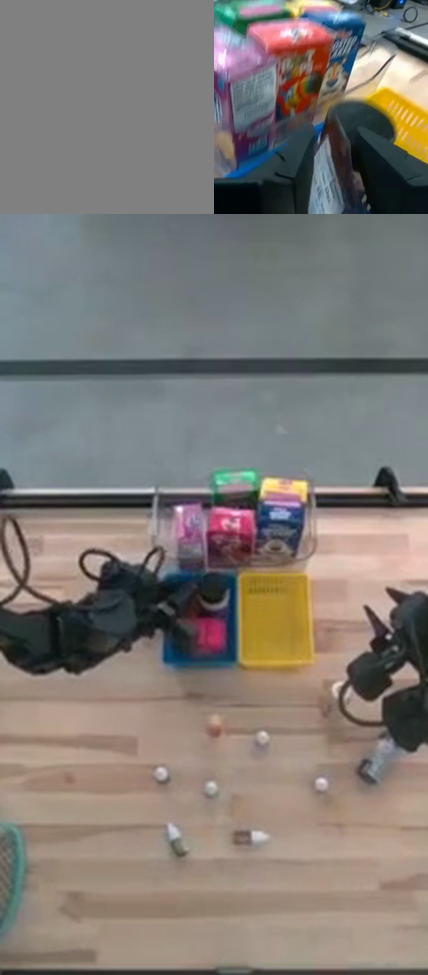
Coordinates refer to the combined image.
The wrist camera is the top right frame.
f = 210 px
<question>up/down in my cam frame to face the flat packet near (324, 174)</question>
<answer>Down.</answer>
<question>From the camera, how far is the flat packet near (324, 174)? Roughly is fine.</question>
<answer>About 11 cm.</answer>
